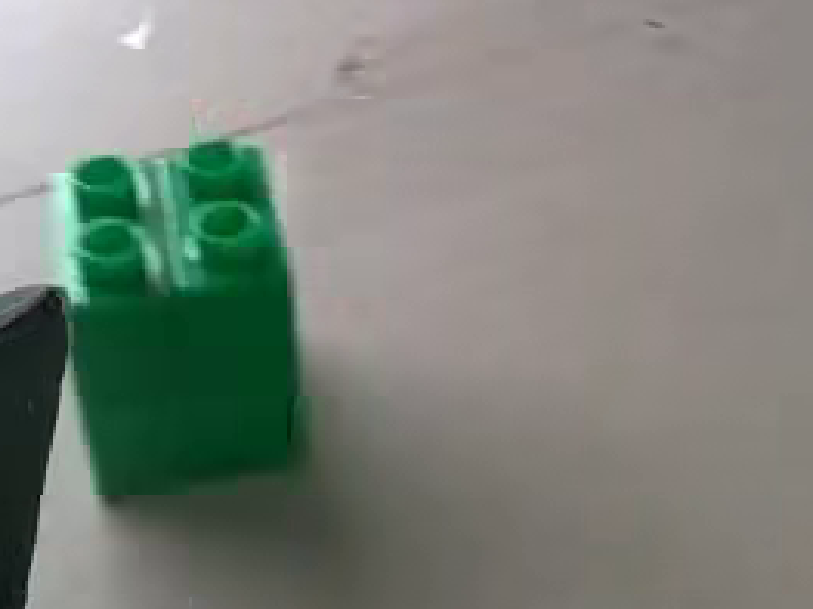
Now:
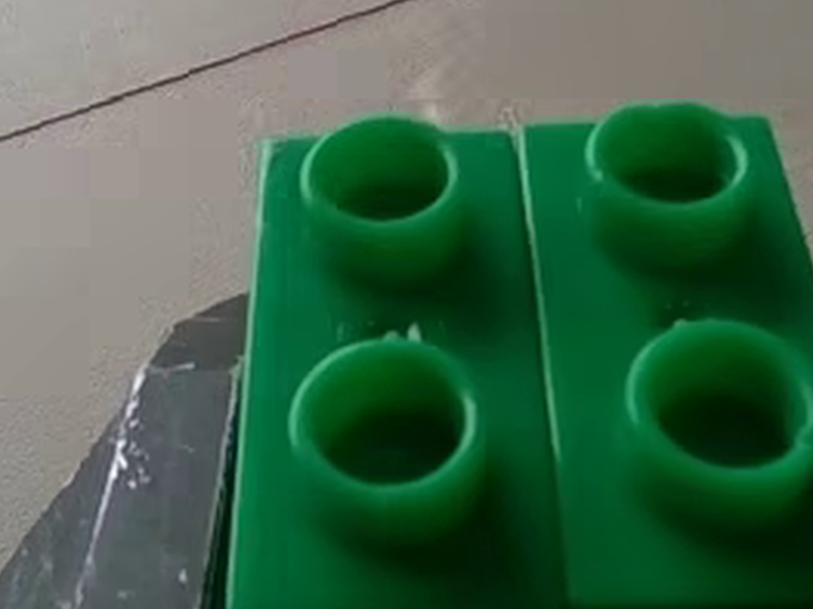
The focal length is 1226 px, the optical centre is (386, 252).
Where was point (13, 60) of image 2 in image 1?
[21, 157]
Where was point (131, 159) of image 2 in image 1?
hidden
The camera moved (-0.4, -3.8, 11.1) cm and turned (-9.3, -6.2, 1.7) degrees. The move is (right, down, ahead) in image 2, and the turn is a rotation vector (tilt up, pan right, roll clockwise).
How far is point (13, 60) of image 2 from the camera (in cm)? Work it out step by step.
In image 1: (21, 157)
Lens distortion: small
Corrected for the turn = (21, 157) rotated by (9.3, 6.2, -1.7) degrees = (149, -33)
Disparity in x = 149 - 13 = 136 px
Pixels from centre = 149 - 386 = -237 px
Depth = (focal length * move right - pixels from centre * move ahead) / disparity = (1226 * (-0.4) - (-237) * 11.1) / 136 = (-490.4 - (-2630.7)) / 136 = 2140.3 / 136 = 15.7 cm
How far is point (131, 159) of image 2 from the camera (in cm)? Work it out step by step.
In image 1: hidden, so can't triangulate
Depth ≈ 14.0 cm
